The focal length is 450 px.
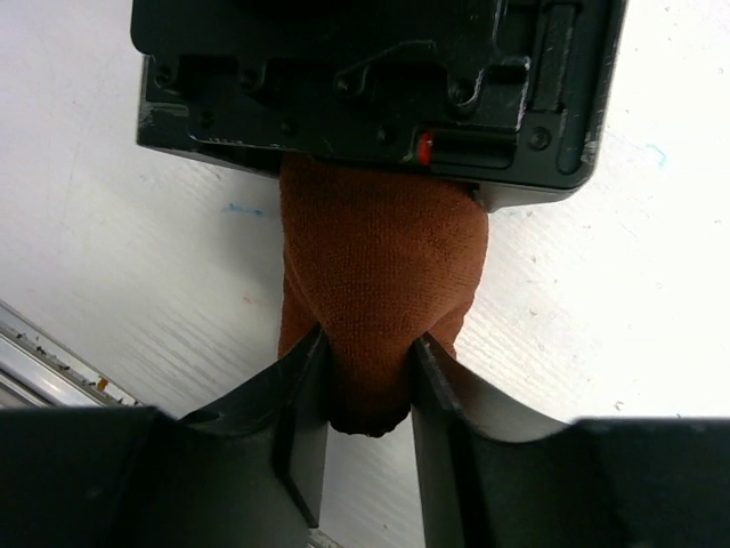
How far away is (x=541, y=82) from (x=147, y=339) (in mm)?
159

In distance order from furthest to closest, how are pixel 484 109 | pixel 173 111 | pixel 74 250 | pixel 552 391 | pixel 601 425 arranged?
pixel 552 391, pixel 74 250, pixel 173 111, pixel 484 109, pixel 601 425

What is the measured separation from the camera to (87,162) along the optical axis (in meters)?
0.17

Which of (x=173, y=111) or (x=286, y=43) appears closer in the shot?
(x=286, y=43)

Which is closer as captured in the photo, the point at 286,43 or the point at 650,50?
the point at 286,43

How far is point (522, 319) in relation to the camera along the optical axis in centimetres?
19.6

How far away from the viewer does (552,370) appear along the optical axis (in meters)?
0.20

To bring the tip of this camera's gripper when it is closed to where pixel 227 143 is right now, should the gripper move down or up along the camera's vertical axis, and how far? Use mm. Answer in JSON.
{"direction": "up", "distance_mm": 47}

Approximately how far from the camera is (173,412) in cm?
17.0

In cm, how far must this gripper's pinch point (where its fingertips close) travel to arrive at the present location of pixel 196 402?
7.6

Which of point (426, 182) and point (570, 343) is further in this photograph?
point (570, 343)

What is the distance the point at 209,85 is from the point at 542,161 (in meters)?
0.07

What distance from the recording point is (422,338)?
0.418 feet

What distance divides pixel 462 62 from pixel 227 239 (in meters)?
0.13

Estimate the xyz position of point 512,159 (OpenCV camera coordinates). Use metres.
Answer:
(0.028, -0.024, 0.089)

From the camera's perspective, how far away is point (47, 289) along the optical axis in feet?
0.55

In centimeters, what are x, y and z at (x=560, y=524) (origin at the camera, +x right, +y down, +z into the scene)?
(1.6, 2.1, 3.9)

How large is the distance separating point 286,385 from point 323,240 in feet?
0.14

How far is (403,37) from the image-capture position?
75mm

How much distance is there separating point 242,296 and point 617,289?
0.17m

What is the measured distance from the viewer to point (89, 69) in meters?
0.18

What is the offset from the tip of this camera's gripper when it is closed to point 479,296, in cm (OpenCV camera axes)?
(4.7, -1.1, 4.4)

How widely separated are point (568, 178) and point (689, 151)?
0.18 m

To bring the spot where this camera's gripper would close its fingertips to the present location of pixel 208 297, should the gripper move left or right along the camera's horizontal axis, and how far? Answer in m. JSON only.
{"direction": "left", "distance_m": 0.064}

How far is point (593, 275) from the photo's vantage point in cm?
20.3

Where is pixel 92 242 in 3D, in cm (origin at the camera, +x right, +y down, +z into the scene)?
(-10.9, -1.5, 17.2)

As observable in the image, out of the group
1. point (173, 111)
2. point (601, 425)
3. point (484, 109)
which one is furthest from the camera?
point (173, 111)
